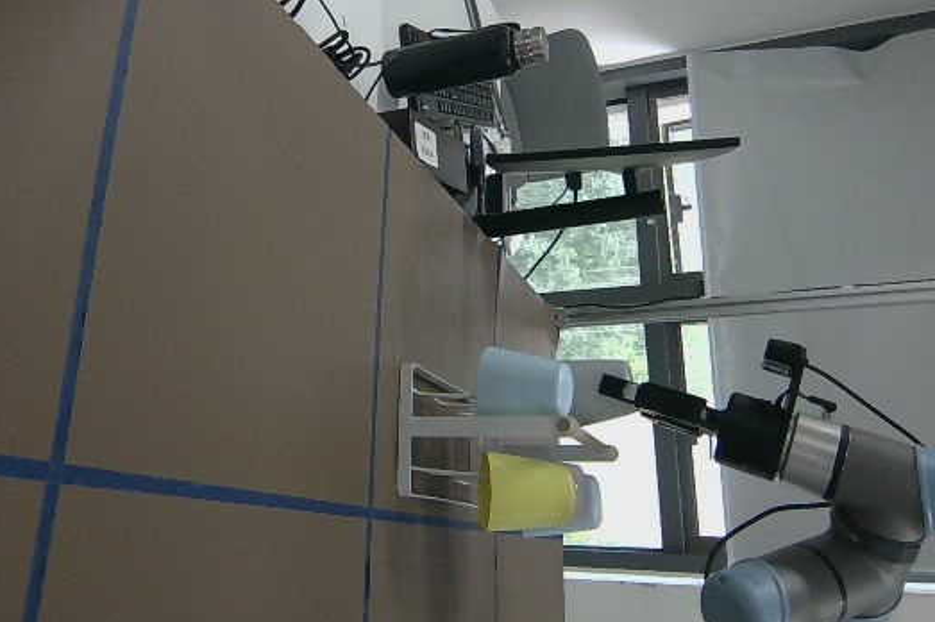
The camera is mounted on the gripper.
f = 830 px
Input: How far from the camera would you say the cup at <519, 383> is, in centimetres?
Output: roughly 81.9 centimetres
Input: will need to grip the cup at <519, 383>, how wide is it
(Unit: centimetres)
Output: roughly 6.1 centimetres
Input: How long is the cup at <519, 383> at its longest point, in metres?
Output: roughly 0.094 metres
